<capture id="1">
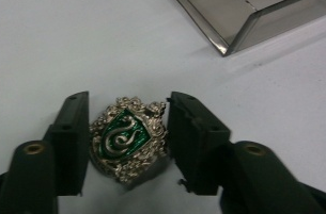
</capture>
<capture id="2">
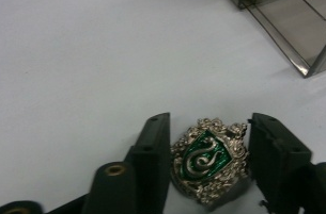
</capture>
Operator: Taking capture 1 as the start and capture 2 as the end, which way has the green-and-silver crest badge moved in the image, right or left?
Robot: right
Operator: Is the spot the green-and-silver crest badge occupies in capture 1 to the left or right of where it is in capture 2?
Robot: left
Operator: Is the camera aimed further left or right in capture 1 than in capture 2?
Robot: right
